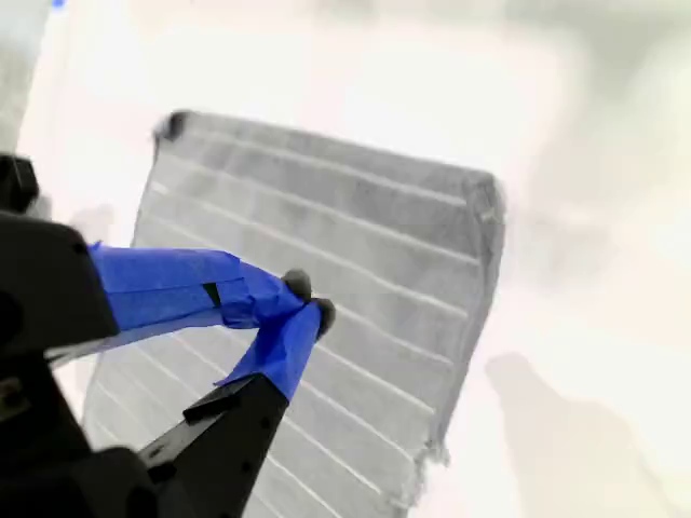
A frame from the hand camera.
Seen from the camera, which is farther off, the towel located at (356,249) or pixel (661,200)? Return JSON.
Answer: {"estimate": "towel located at (356,249)"}
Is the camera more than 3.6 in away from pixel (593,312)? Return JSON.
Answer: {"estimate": true}
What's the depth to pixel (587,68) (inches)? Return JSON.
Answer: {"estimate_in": 7.2}
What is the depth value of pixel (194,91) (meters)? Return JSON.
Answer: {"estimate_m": 0.360}
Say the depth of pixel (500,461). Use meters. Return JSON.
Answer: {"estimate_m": 0.195}
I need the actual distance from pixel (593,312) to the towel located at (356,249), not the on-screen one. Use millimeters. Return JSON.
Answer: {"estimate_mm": 113}
